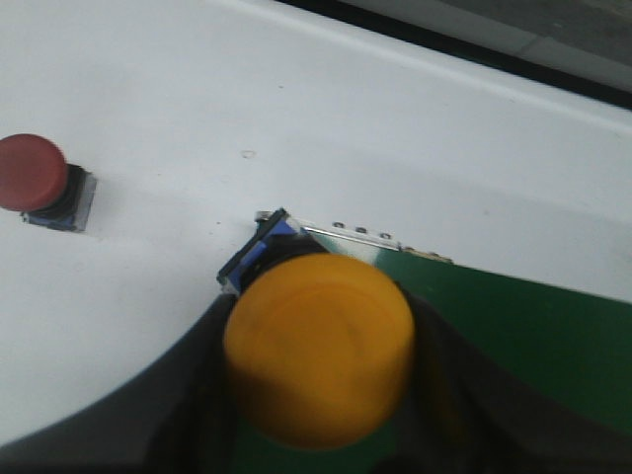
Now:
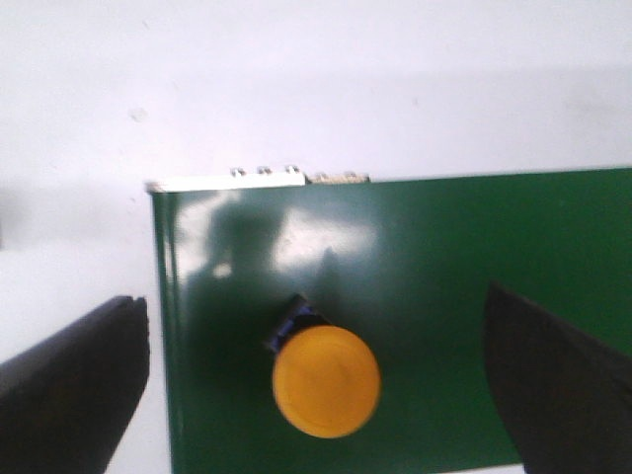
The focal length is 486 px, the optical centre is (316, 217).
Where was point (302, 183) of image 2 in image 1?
[396, 249]
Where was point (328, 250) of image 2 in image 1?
hidden
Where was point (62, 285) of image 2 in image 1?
[129, 283]
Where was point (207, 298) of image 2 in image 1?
hidden
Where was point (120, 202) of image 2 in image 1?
[206, 222]
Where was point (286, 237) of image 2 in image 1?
hidden
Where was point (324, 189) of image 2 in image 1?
[412, 260]
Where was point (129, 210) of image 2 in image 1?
[212, 231]
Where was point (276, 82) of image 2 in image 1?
[371, 158]
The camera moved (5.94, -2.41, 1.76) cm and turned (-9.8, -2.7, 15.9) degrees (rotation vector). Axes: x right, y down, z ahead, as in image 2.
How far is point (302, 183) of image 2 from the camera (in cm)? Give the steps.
Same point in image 1: (396, 249)
Lens distortion: small
With the camera's turn undone = (396, 249) rotated by (9.8, 2.7, -15.9) degrees = (414, 140)
Parallax in x = 414 − 302 = 112 px
Pixels from centre = 414 − 316 = 98 px
Depth = (focal length × move right − pixels from centre × move ahead) / parallax = (486 × 5.94 − 98 × 1.76) / 112 = (2886.84 − 172.48) / 112 = 2714.36 / 112 = 24.2 cm
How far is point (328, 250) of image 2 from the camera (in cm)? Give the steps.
Same point in image 1: hidden, so can't triangulate
Estimated depth ≈ 24.6 cm
